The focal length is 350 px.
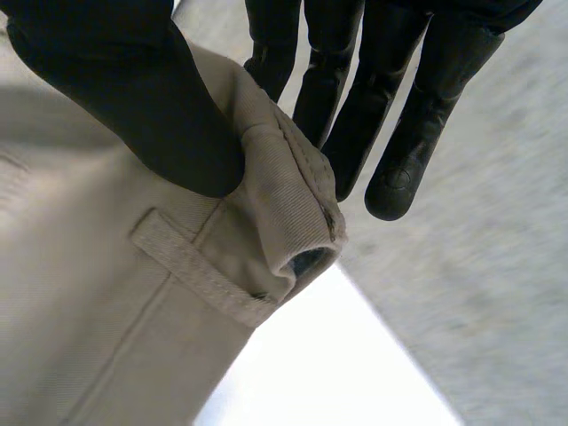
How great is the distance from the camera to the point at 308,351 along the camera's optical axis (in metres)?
0.45

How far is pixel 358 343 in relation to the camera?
0.55 m

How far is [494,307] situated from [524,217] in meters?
0.15

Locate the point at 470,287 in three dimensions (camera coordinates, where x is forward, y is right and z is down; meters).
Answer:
(0.586, 0.320, 0.131)

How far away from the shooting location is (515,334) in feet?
1.82

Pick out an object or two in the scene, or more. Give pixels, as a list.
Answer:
- waistband (274, 196)

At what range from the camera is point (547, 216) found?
1.736 ft

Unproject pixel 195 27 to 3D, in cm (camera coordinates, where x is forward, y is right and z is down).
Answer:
(89.0, -21.8, -46.9)

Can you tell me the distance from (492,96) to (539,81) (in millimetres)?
63

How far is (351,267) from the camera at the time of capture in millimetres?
693

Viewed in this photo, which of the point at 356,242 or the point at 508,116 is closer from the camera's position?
the point at 508,116

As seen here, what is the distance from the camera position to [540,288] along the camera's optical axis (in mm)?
535

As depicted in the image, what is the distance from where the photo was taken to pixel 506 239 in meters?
0.56

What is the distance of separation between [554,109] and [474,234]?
220mm

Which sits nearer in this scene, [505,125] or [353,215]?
[505,125]

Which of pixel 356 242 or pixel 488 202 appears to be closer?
pixel 488 202

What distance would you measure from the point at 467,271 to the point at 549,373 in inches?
7.31

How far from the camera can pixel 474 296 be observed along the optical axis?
1.912 ft
